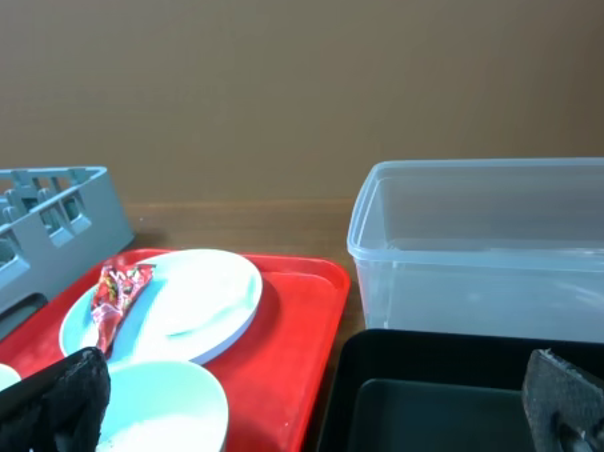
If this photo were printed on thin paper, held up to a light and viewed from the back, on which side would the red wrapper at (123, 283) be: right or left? Right.
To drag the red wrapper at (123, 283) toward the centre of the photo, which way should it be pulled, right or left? Right.
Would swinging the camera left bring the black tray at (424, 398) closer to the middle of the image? No.
